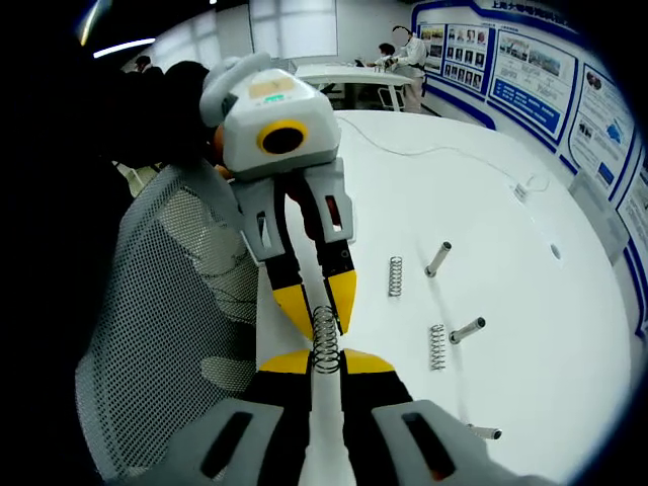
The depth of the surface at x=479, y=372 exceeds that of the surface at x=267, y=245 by 1.2 in.
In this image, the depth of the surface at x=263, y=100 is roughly 3.3 in.
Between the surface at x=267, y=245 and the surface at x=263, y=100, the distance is 3.6 in.
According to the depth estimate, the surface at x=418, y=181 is 14.8 in from the camera.
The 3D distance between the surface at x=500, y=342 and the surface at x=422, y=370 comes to 4.8 in.
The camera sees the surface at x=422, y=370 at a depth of 7.4 in.
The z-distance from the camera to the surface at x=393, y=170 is 15.7 in.
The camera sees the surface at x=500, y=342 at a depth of 7.5 in.
